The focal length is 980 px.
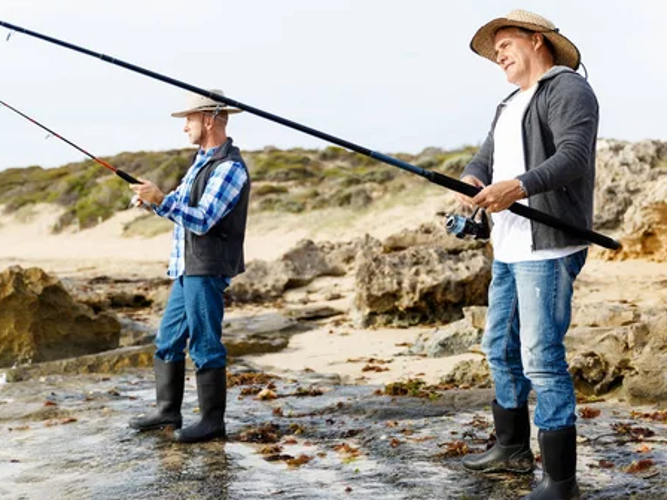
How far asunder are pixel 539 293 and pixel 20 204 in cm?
3852

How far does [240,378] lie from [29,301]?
3057 mm

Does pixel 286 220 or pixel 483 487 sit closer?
pixel 483 487

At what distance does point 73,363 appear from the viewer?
9.10 metres

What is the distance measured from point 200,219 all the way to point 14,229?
3414 centimetres

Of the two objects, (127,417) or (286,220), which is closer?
(127,417)

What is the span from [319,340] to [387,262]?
3.84ft

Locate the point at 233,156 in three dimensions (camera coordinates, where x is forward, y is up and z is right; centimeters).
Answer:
(566, 54, -58)

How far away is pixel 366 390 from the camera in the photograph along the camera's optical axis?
755 centimetres

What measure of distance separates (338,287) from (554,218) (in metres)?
10.5

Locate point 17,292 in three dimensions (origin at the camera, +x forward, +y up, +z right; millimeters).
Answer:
(10106, -439, -3273)

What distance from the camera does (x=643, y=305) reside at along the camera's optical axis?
10439 mm

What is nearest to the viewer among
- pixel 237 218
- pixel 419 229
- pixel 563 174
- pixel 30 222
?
pixel 563 174

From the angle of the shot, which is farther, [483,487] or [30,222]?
[30,222]

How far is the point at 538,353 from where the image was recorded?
4150 mm

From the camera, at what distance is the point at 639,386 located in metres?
6.39

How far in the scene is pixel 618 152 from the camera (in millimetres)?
18838

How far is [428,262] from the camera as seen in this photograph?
10920 mm

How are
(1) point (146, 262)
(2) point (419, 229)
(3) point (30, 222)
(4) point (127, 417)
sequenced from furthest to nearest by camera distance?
(3) point (30, 222) → (1) point (146, 262) → (2) point (419, 229) → (4) point (127, 417)

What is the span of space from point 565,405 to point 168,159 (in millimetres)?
40673

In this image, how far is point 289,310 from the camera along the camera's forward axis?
41.8 feet

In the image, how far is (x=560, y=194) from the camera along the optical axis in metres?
4.18

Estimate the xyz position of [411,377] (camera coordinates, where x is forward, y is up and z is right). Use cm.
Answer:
(801, -104, 64)
